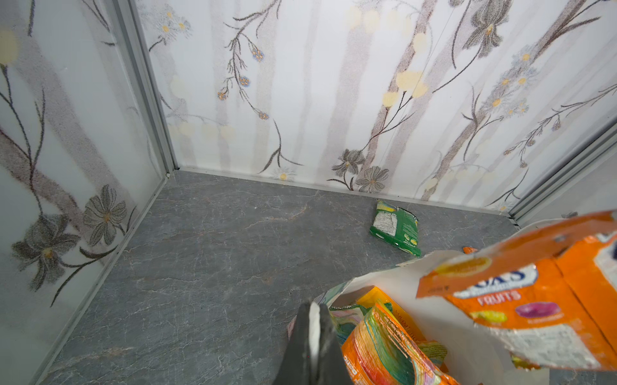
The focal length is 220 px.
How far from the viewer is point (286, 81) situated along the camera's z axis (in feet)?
1.613

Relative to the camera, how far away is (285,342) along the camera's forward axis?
372 millimetres

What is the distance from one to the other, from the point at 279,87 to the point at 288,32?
10.4 centimetres

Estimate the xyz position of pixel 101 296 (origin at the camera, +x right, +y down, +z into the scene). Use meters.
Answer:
(-0.356, 0.165, 0.358)

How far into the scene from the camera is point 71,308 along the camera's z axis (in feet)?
1.172

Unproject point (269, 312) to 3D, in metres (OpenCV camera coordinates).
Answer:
(-0.086, 0.212, 0.398)

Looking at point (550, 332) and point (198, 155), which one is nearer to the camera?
point (550, 332)

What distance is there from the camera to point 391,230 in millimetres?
553

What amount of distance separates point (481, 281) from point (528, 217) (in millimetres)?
963

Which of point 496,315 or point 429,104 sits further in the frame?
point 429,104

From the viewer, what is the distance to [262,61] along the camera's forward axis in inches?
18.14

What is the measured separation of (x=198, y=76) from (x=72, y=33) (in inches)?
7.31

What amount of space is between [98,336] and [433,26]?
0.783m

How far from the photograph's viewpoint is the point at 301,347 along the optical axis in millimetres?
68

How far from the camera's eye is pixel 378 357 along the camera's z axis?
20.1 cm

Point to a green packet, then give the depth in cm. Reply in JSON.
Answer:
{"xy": [397, 229], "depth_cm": 55.8}

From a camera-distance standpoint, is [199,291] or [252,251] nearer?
[199,291]

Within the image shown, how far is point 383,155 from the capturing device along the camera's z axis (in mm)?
642
